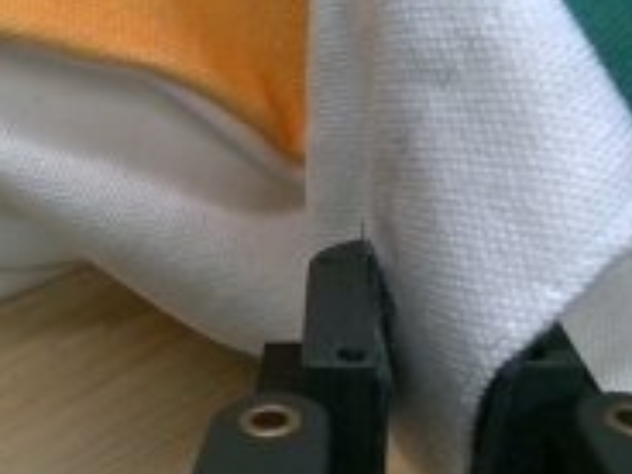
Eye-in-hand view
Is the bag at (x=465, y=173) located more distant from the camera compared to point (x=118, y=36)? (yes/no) no
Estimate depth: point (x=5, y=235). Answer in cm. Approximately 17.0 centimeters.
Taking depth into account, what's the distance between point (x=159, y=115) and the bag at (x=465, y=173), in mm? Approximately 55 millimeters.
